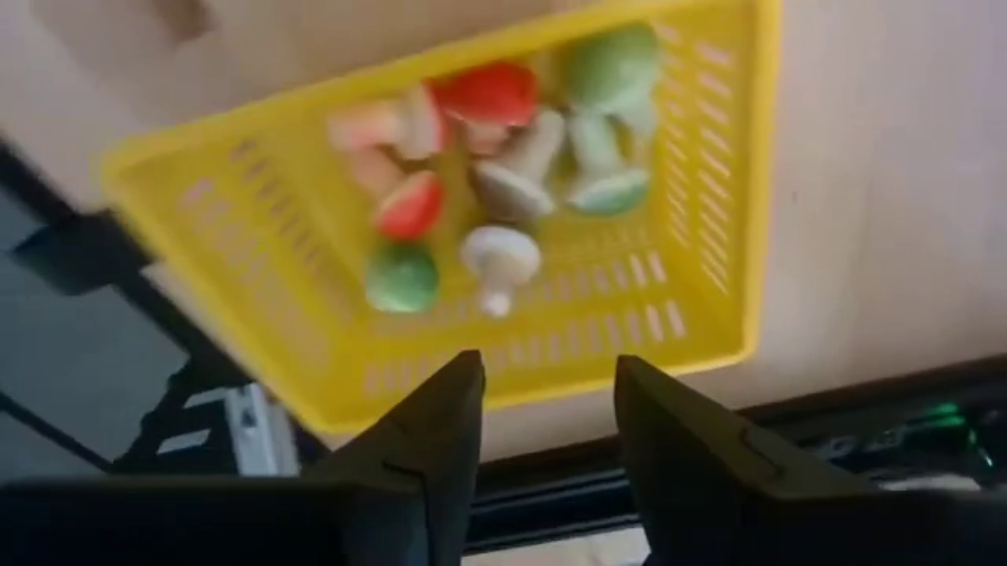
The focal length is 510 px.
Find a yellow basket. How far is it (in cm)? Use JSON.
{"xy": [458, 236], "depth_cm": 19.3}
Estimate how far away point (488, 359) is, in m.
0.187
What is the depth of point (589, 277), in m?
0.197
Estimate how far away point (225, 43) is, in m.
0.153
